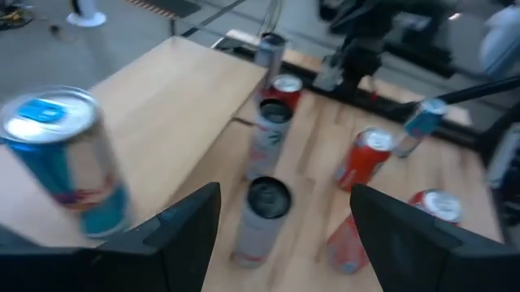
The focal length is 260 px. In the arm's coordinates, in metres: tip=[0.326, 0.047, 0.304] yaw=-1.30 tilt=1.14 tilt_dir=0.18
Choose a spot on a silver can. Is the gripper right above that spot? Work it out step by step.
Silver can: at (275, 113)
Going straight down, the gripper lands: below the picture
Offset right in the picture ≈ 0.035 m
Offset up in the picture ≈ 0.246 m
Picture right, in the arm's axes = (cos(yaw), sin(yaw)) = (cos(-1.30), sin(-1.30)) = (0.267, -0.964)
Picture up, in the arm's axes = (-sin(yaw), cos(yaw)) = (0.964, 0.267)
Move = offset right * picture right + offset up * picture up = 0.035 * (0.267, -0.964) + 0.246 * (0.964, 0.267) = (0.246, 0.032) m
Target = tip + move = (0.326, 0.047) + (0.246, 0.032) = (0.572, 0.079) m
Distance to move = sqrt(0.246^2 + 0.032^2) = 0.248 m
Lined up (within 0.02 m)? 0.248 >= 0.02, so no
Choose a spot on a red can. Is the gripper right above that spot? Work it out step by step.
Red can: at (369, 153)
Going straight down, the gripper lands: below the picture
Offset right in the picture ≈ 0.201 m
Offset up in the picture ≈ 0.231 m
Picture right, in the arm's axes = (cos(yaw), sin(yaw)) = (cos(-1.30), sin(-1.30)) = (0.267, -0.964)
Picture up, in the arm's axes = (-sin(yaw), cos(yaw)) = (0.964, 0.267)
Move = offset right * picture right + offset up * picture up = 0.201 * (0.267, -0.964) + 0.231 * (0.964, 0.267) = (0.276, -0.132) m
Target = tip + move = (0.326, 0.047) + (0.276, -0.132) = (0.602, -0.085) m
Distance to move = sqrt(0.276^2 + (-0.132)^2) = 0.306 m
Lined up (within 0.02 m)? 0.306 >= 0.02, so no
